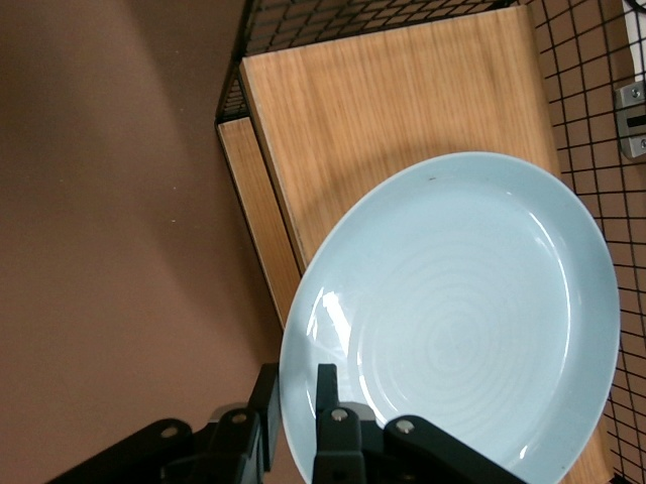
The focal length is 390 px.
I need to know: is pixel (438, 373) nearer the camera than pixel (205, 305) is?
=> Yes.
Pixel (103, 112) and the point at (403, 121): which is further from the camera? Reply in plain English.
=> Between the point at (403, 121) and pixel (103, 112), the one that lies farther from the camera is pixel (103, 112).
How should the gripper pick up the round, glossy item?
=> Pinch its rim gently and lift slowly.
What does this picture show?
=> A robot gripper's black fingers are at the edge of a glossy pale blue plate, which lies over light wooden pieces beside black wire mesh.
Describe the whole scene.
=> A shiny, pale blue round plate rests over light wood-grain pieces, with black wire mesh along the top and right. A plain brown surface fills the left side. Black gripper fingers reach in from the bottom, and a bit of metal hardware shows at the upper right.
